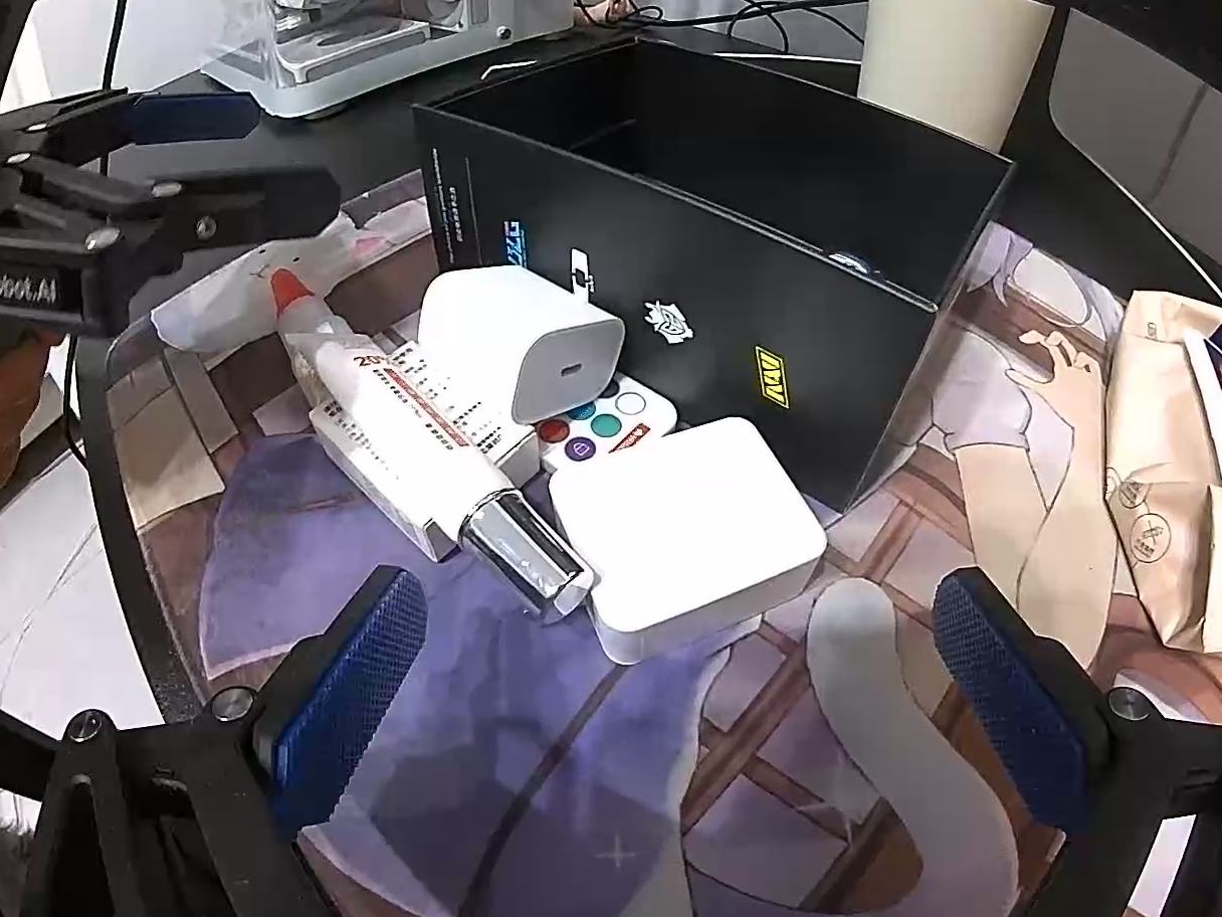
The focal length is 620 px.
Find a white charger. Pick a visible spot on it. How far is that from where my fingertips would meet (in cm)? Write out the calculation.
Where the fingertips would meet: at (685, 571), depth ≈ 12.9 cm
White charger: at (527, 343), depth ≈ 14.4 cm
Ahead = object depth - fingertip depth = 14.4 - 12.9 = 1.5 cm
Right of the fingertips ≈ -3.8 cm
Down from the fingertips ≈ -5.0 cm
Total distance = √(ahead² + right² + down²) = √(1.5² + (-3.8)² + (-5.0)²) = 6.5 cm
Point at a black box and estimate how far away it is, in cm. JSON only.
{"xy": [839, 202], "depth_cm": 23.5}
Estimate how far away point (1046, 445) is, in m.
0.192
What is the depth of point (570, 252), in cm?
17.3
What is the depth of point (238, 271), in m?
0.228
